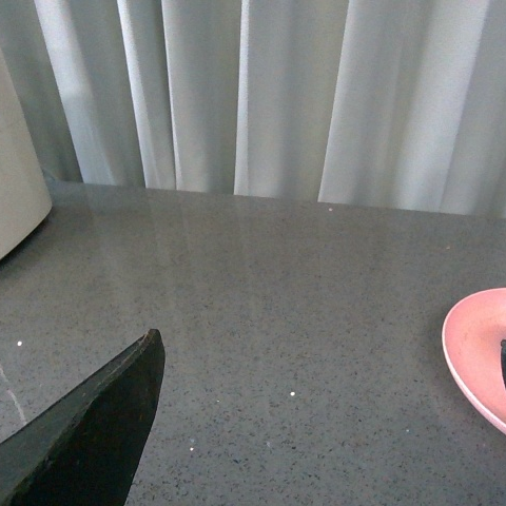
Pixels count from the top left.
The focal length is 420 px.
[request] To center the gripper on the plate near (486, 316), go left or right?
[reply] right
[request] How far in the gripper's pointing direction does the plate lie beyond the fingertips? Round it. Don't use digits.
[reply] twenty-nine centimetres
